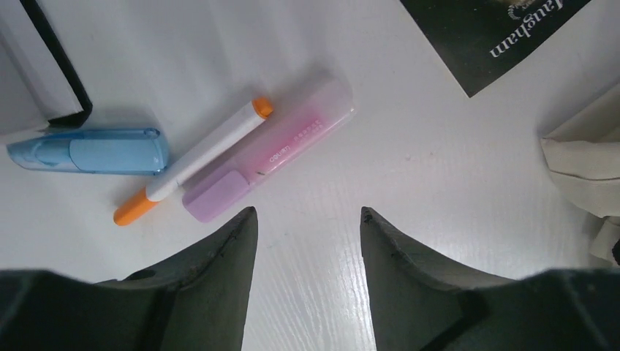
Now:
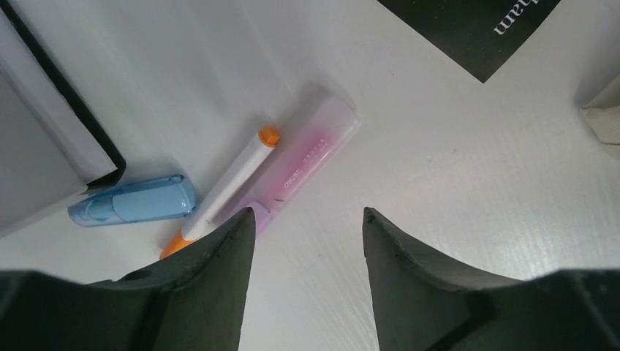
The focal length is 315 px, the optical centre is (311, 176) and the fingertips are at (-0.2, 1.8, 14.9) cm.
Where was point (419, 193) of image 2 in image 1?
[392, 187]
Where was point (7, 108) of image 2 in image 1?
out of view
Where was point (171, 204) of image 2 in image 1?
[140, 159]
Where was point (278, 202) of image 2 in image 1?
[259, 175]
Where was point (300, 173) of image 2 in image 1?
[288, 150]
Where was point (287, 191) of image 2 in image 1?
[271, 166]
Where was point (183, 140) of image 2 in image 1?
[166, 92]
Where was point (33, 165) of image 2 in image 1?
out of view
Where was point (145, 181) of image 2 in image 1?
[114, 130]
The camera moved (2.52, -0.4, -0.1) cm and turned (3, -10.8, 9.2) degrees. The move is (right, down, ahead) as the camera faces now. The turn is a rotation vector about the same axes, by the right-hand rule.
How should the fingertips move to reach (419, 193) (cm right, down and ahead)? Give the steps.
In image 1: (392, 187)
Lens distortion: small
Without the rotation = (392, 187) rotated by (-3, 10.8, -9.2) degrees = (462, 186)
Shift in x = 462 − 419 = 43 px
Pixels from centre = 462 − 311 = 151 px
Depth = (focal length × move right − pixels from centre × move ahead) ÷ shift = (315 × 2.52 − 151 × (-0.1)) ÷ 43 = (793.8 − (-15.1)) ÷ 43 = 808.9 ÷ 43 = 18.8 cm
Right of the camera = (x − centre x) × depth ÷ focal length = (419 − 311) × 18.8 ÷ 315 = 6.4 cm
Down from the camera = (y − centre y) × depth ÷ focal length = (193 − 176) × 18.8 ÷ 315 = 1.0 cm
From the fingertips = (right, down, depth) − fingertips = (6.4, 1.0, 18.8) − (-0.2, 1.8, 14.9) = (6.6, -0.8, 3.9) cm
Would closing now pinch that exact spot? no
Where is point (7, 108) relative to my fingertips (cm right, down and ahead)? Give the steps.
In image 1: out of view, so can't triangulate
Depth by eye ≈ 15.6 cm
Right of the camera = (x − centre x) × depth ÷ focal length = (7 − 311) × 15.6 ÷ 315 = -15.1 cm
Down from the camera = (y − centre y) × depth ÷ focal length = (108 − 176) × 15.6 ÷ 315 = -3.4 cm
From the fingertips = (right, down, depth) − fingertips = (-15.1, -3.4, 15.6) − (-0.2, 1.8, 14.9) = (-14.9, -5.2, 0.7) cm
Would closing now pinch that exact spot? no
